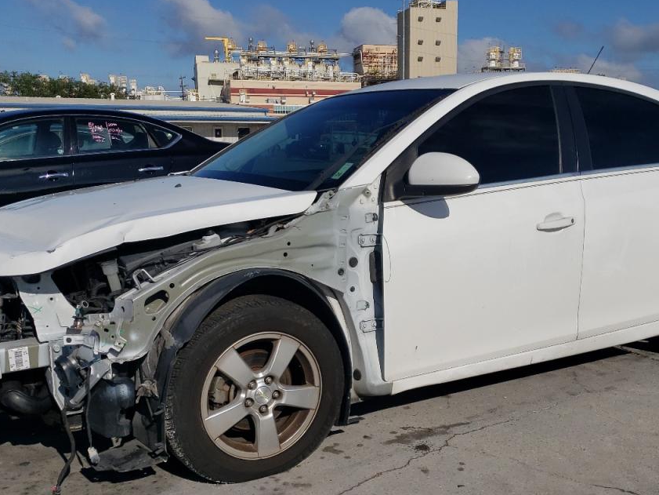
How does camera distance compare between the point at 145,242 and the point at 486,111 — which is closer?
the point at 145,242

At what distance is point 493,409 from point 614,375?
1.04 metres

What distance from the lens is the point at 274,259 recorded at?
11.0ft

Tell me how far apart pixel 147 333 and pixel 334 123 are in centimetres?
168

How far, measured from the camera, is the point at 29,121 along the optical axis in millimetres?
8663

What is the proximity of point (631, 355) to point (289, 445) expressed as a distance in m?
2.85

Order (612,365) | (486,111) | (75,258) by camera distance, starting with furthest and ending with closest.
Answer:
(612,365)
(486,111)
(75,258)

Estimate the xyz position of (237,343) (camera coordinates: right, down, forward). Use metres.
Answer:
(-0.39, 0.40, 3.21)

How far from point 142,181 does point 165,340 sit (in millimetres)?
1590

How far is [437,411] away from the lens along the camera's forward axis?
419 cm

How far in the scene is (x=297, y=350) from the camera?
3351mm

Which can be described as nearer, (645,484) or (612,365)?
(645,484)

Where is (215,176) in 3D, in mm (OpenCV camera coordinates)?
(-628, -394, 4332)

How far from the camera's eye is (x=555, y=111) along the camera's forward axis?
4.17 m

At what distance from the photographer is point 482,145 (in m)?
3.88

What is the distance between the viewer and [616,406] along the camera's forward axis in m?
4.16

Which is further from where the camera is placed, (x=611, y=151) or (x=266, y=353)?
(x=611, y=151)

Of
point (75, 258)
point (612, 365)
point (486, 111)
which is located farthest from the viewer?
point (612, 365)

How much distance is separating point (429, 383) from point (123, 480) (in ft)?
4.93

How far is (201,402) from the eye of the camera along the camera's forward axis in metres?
3.15

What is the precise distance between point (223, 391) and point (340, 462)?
693mm

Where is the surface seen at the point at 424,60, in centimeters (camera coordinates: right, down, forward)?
(982, -1923, 7876)

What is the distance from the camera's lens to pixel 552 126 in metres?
4.12
